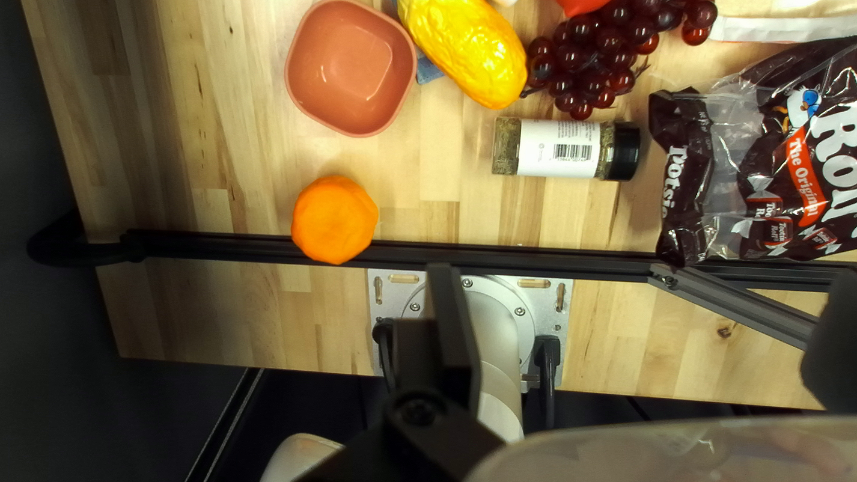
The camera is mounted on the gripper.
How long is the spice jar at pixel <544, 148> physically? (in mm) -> 106
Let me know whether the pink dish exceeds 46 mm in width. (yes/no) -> yes
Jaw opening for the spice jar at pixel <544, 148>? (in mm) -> 41
